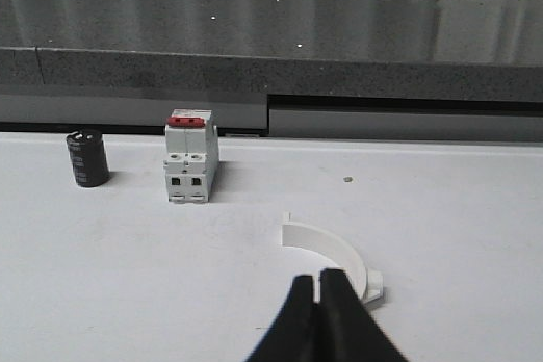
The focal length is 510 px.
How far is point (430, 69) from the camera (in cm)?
53.1
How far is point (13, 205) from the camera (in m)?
0.45
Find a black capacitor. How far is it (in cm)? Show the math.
Pixel: (91, 173)
Edges: (82, 129), (94, 186)
Size in the image = sqrt((94 - 82)^2 + (186 - 129)^2) = 58 px
True size ≈ 5.3 cm
Depth = focal length * true size / size in the image = 510 * 5.3 / 58 = 46.6 cm
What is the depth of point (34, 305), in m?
0.35
